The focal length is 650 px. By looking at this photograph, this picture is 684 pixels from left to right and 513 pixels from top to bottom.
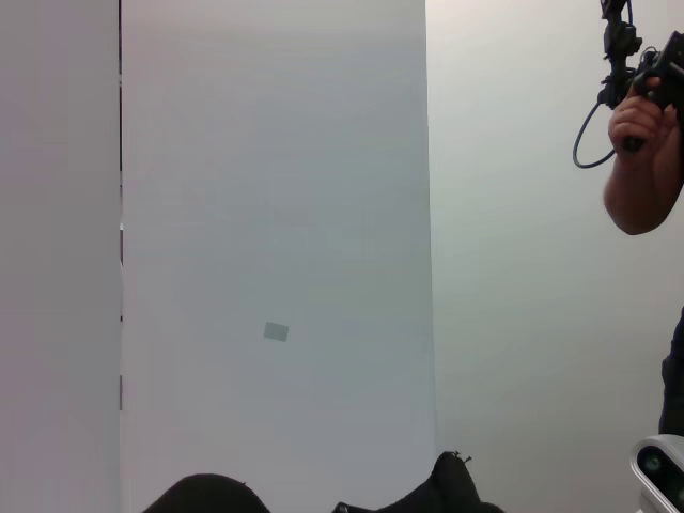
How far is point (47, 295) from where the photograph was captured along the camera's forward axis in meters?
0.693

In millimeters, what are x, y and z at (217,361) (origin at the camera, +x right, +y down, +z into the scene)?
(-151, 132, 839)

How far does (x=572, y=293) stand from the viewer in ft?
5.512

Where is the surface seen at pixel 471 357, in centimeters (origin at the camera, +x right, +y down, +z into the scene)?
(37.3, 26.8, 178.0)

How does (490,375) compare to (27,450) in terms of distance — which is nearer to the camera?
(27,450)

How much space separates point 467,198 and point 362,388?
3.437 ft

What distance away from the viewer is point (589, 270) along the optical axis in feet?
5.460

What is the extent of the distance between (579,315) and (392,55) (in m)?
1.072

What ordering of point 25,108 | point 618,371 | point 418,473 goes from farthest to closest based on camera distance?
1. point 618,371
2. point 418,473
3. point 25,108

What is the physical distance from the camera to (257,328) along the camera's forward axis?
0.839m

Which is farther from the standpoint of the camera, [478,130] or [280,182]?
[478,130]

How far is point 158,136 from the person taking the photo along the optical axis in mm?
848

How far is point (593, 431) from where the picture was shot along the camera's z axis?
1.676 m

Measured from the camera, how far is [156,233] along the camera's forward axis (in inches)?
33.24

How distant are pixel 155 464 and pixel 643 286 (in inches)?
50.19

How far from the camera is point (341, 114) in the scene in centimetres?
84.9

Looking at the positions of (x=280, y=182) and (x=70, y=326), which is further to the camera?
(x=280, y=182)

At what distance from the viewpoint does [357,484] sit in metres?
0.830

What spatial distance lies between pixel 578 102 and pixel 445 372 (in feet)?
2.592

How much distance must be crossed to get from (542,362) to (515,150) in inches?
22.15

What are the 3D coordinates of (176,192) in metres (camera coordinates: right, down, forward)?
(-0.205, -0.086, 0.846)

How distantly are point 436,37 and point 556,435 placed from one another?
110.4 centimetres

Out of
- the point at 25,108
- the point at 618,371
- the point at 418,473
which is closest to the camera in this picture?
the point at 25,108
